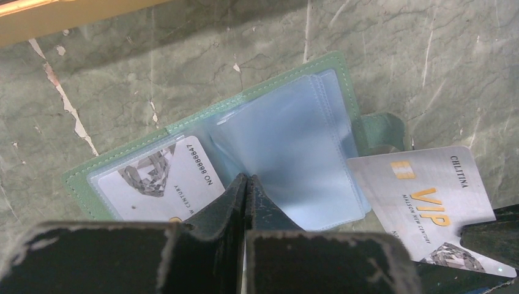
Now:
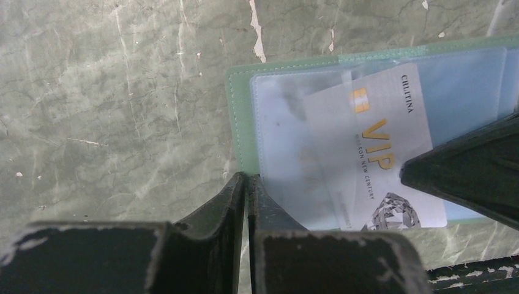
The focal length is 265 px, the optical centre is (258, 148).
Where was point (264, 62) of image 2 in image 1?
[91, 144]
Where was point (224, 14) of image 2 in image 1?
[32, 102]
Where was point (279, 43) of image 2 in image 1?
[100, 122]
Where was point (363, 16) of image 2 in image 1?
[178, 85]
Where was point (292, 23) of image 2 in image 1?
[108, 102]
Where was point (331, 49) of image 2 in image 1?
[155, 120]
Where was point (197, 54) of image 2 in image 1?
[14, 144]
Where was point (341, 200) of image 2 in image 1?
hidden
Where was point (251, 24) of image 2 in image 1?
[65, 108]
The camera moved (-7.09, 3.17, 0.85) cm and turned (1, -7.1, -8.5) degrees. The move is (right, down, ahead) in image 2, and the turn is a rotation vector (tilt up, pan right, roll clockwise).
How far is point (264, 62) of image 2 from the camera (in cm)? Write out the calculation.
In image 1: (91, 144)
Lens distortion: small
Without the rotation = (91, 144) rotated by (-1, 7.1, 8.5) degrees = (136, 128)
Disparity in x = 136 - 264 = -128 px
Pixels from centre = 136 - 258 = -122 px
Depth = (focal length * move right - pixels from centre * move ahead) / disparity = (265 * (-7.09) - (-122) * 0.85) / (-128) = (-1878.85 - (-103.7)) / (-128) = -1775.15 / (-128) = 13.9 cm
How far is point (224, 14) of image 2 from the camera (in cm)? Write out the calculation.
In image 1: (32, 102)
Lens distortion: small
Without the rotation = (32, 102) rotated by (-1, 7.1, 8.5) degrees = (92, 83)
Disparity in x = 92 - 224 = -132 px
Pixels from centre = 92 - 258 = -166 px
Depth = (focal length * move right - pixels from centre * move ahead) / disparity = (265 * (-7.09) - (-166) * 0.85) / (-132) = (-1878.85 - (-141.1)) / (-132) = -1737.75 / (-132) = 13.2 cm
